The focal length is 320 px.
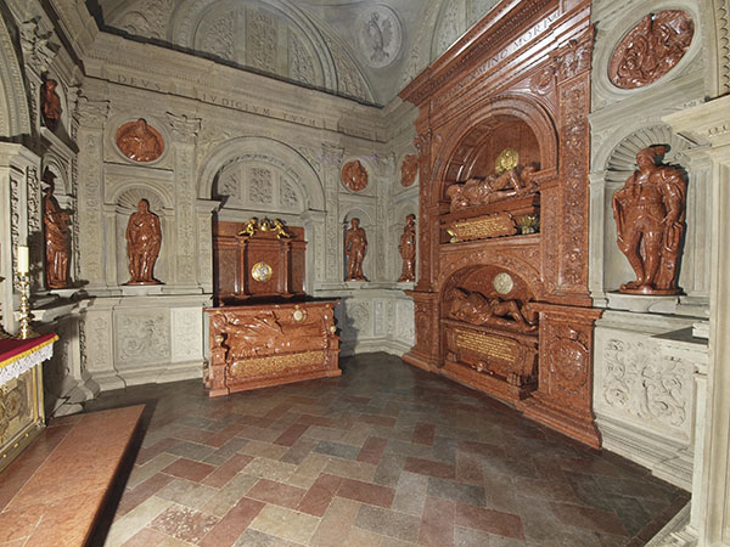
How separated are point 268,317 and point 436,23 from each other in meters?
5.68

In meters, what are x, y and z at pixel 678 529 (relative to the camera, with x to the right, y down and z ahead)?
(1.89, 1.54, 1.91)

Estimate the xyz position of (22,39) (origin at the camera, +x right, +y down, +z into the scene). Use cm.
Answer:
(-345, -236, 320)

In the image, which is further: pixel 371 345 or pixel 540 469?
pixel 371 345

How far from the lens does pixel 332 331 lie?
516cm

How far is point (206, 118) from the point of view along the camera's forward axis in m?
5.25

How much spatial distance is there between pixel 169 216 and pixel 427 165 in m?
4.37

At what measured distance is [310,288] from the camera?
6273 millimetres

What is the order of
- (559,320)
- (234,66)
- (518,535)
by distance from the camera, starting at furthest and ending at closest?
(234,66)
(559,320)
(518,535)

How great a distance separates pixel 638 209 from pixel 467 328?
2.65 meters

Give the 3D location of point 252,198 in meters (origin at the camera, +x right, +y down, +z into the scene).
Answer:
(-2.10, -1.40, 5.92)

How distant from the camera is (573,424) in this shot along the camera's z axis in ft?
10.7

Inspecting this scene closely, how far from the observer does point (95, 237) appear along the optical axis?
4562mm

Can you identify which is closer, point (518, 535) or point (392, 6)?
point (518, 535)

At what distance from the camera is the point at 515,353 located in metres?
4.25

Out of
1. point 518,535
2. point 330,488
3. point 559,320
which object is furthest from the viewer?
point 559,320

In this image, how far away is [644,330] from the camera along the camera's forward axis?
9.55 ft

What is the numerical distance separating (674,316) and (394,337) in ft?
14.6

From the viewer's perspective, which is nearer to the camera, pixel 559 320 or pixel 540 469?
pixel 540 469

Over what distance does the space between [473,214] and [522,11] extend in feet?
8.13

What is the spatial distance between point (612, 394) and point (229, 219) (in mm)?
5974

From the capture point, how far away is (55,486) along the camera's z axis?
2279 mm

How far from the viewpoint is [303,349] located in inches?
198
